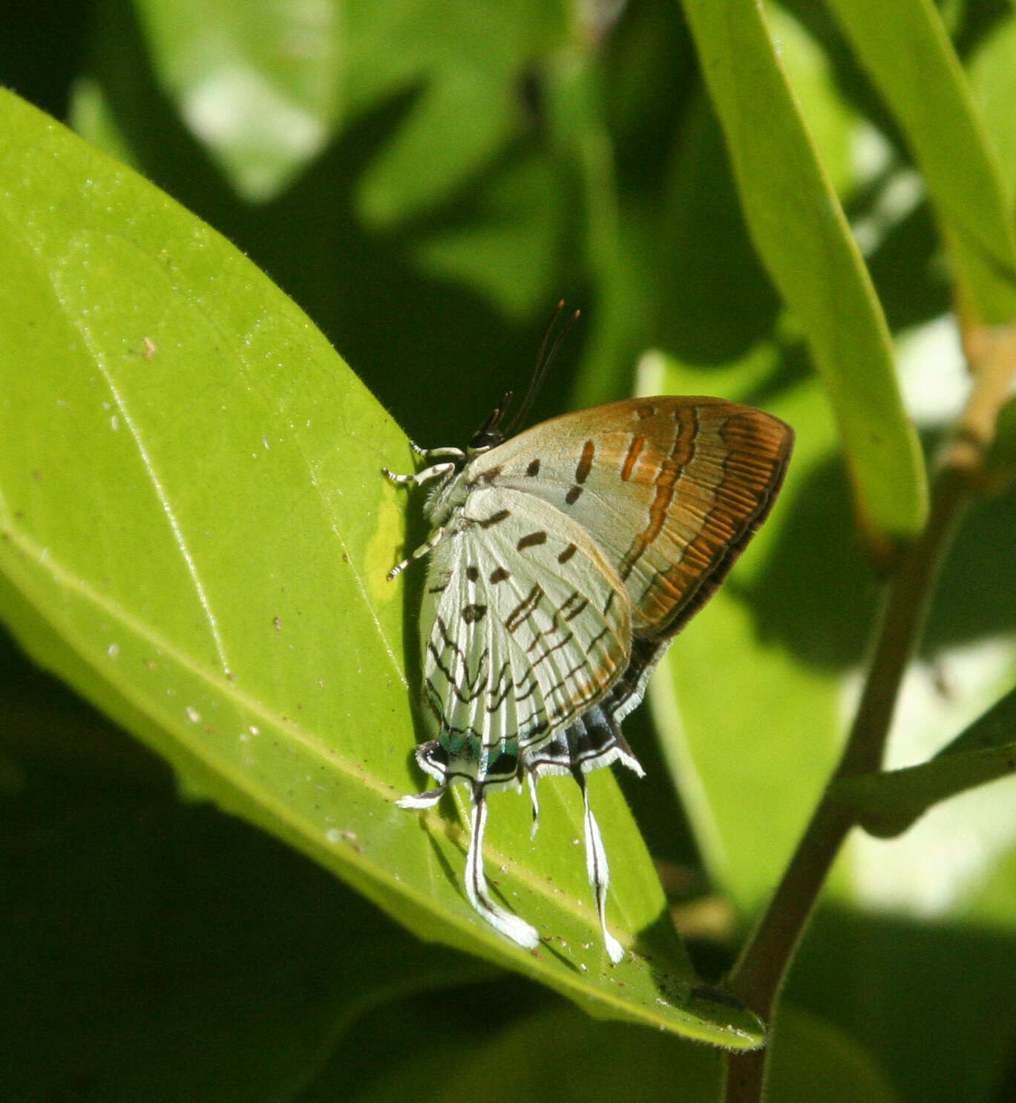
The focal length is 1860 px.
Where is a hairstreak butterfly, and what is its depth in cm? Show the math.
Pixel: (571, 589)
Edge pixels: (469, 898), (668, 399)
Apparent size = √((668 - 469)² + (898 - 399)²) = 537 px
Actual size ≈ 3.0 cm
Depth = focal length × actual size / apparent size = 1860 × 3.0 / 537 = 10.4 cm
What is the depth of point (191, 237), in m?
0.085
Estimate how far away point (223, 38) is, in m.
0.132
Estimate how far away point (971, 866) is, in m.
0.130
